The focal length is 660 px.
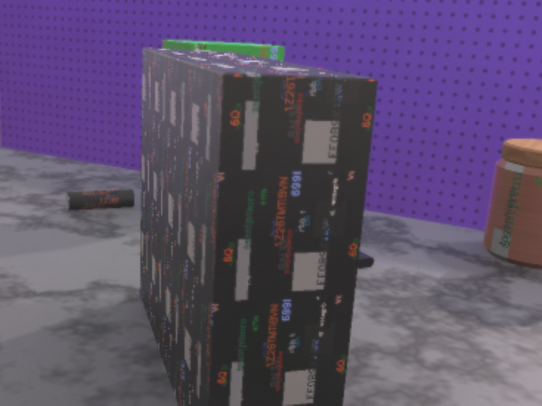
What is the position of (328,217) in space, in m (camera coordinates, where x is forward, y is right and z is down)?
(0.255, 0.022, 0.006)

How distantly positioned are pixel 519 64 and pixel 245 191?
2.309 feet

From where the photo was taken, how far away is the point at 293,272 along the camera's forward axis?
257mm

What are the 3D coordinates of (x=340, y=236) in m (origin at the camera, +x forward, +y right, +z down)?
(0.259, 0.027, 0.013)

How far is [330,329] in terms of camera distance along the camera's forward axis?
0.882 feet

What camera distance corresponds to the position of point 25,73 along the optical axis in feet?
3.912

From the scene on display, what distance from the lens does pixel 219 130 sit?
0.235 m

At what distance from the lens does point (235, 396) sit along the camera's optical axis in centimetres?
26.3

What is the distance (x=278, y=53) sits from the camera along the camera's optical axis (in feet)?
2.241

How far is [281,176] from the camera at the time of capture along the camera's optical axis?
0.803ft

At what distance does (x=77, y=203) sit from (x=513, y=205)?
15.67 inches

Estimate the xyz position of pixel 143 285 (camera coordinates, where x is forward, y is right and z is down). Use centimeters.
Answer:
(43.4, -8.4, 5.5)

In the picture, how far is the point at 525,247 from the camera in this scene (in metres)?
0.562

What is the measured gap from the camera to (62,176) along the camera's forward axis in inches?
30.91
